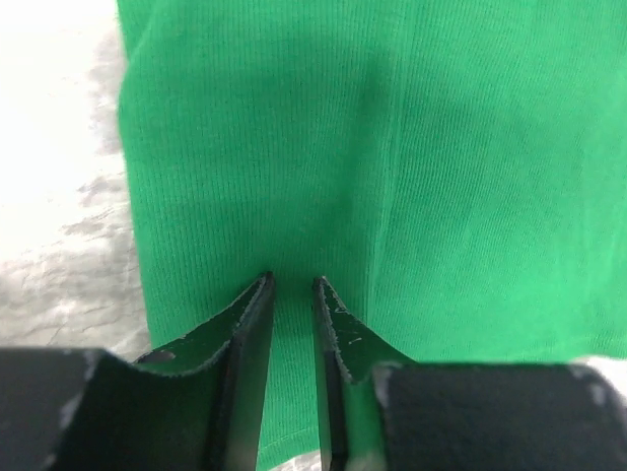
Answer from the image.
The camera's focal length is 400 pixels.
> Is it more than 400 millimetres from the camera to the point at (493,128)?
No.
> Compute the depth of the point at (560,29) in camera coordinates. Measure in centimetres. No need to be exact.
Approximately 16 centimetres.
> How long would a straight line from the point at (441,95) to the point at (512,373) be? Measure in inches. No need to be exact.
Approximately 5 inches.
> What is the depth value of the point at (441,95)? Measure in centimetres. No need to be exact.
Approximately 15 centimetres.
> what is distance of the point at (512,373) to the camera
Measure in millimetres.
Approximately 33 millimetres.
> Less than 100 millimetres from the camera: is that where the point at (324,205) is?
No.
